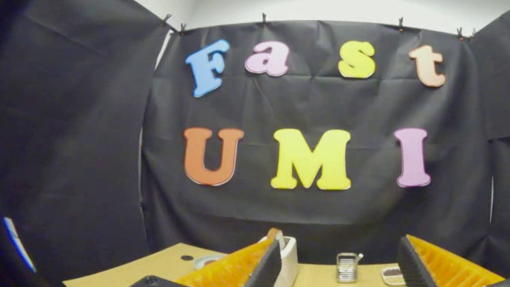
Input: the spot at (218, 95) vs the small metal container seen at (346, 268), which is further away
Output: The spot at (218, 95).
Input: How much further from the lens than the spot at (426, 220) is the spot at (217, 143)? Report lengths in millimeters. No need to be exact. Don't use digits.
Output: Four hundred eight millimetres.
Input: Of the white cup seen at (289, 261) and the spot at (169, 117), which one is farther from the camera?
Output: The spot at (169, 117).
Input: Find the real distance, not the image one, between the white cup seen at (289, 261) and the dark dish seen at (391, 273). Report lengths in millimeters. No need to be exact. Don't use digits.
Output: Three hundred fifty-six millimetres.
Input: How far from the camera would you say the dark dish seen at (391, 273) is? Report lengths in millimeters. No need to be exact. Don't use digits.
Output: Six hundred three millimetres.
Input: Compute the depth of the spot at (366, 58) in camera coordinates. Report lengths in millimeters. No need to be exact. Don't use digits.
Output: One thousand seventy millimetres.
